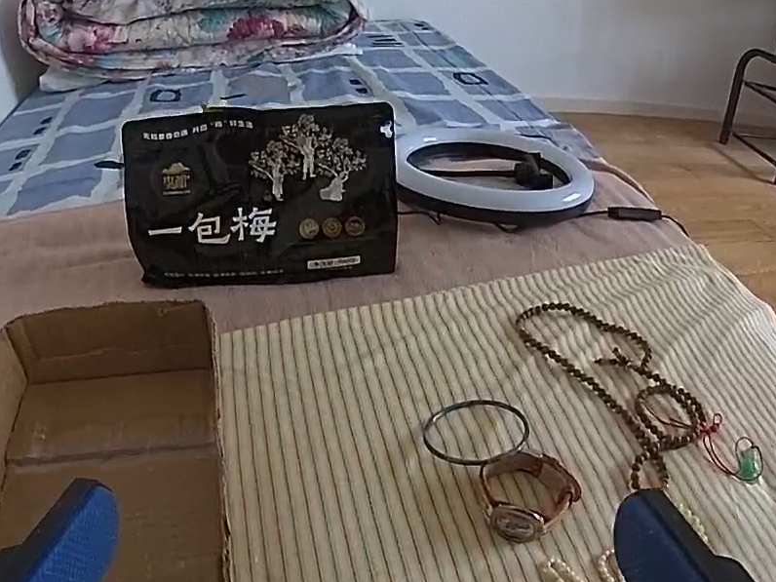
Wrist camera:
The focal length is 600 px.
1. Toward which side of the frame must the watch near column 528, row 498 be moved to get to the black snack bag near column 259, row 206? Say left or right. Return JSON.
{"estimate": "left"}
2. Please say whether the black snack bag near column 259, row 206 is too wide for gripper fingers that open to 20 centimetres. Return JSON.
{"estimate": false}
